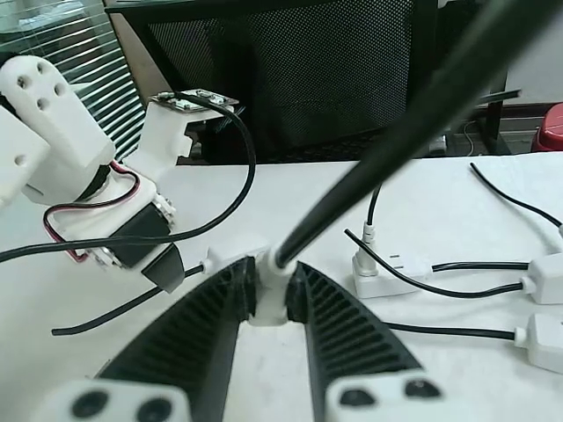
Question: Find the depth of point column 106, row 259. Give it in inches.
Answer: Roughly 8.1in.

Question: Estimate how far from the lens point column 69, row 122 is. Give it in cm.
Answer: 17.9cm, roughly.

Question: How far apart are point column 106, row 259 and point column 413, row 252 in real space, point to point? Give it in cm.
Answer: 23.3cm

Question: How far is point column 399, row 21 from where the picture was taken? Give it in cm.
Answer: It's about 53.7cm away.

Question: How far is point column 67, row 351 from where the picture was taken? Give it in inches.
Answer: It's 11.4in away.

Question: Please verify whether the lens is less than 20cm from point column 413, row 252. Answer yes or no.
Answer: No.

